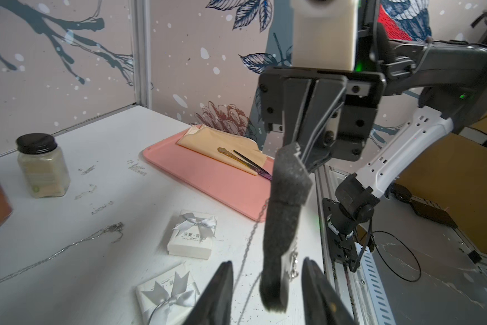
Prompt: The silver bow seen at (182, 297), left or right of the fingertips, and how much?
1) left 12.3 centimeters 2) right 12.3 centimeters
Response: 1

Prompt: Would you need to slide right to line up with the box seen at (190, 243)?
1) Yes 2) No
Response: 2

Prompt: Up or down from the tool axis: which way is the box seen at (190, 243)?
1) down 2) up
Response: 1

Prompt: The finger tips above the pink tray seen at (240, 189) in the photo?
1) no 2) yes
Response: 1

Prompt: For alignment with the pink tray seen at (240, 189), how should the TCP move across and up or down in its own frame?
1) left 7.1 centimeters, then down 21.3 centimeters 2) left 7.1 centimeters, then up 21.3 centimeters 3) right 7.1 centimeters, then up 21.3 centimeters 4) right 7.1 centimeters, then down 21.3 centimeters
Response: 1

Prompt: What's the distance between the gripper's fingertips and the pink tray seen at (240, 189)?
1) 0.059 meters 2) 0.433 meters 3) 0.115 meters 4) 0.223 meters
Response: 2

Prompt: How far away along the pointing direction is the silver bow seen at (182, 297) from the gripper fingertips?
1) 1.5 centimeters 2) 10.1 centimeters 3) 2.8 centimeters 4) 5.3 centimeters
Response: 2

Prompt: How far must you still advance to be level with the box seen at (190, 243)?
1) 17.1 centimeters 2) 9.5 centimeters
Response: 1

